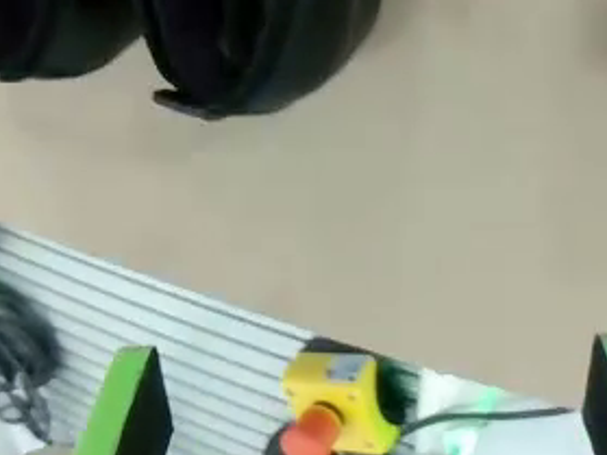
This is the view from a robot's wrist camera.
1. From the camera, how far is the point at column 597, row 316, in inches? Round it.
14
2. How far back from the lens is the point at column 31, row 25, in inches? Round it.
12
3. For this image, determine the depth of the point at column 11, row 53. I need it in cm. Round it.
31
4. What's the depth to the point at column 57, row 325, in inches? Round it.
34
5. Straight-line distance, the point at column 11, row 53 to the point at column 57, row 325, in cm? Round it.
61
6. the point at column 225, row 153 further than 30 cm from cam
Yes.
